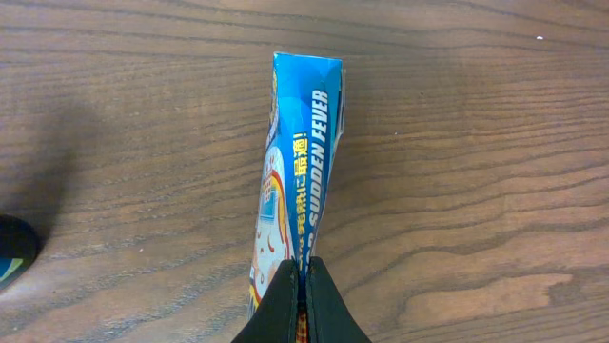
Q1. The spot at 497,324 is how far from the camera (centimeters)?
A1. 18.9 centimeters.

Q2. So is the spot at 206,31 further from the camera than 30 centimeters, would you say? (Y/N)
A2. N.

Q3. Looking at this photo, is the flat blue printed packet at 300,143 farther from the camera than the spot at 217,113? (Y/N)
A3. N.

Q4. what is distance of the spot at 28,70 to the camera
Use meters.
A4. 0.204 meters.

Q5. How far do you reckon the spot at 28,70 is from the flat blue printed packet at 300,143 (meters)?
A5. 0.218 meters.

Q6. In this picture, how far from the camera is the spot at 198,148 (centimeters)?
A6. 20.1 centimeters.

